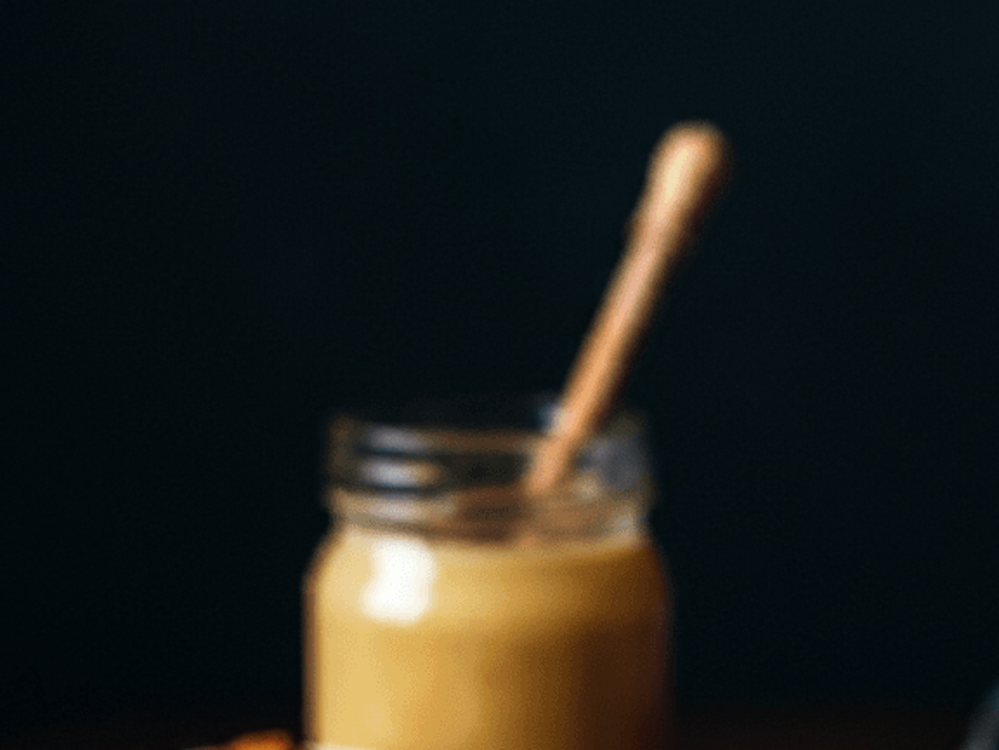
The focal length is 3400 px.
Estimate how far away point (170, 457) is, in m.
0.895
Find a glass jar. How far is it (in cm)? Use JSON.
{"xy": [493, 622], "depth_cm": 68.3}
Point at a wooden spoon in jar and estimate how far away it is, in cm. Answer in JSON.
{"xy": [633, 289], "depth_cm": 70.6}
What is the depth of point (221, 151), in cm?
87.6
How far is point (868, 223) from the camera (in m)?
0.902
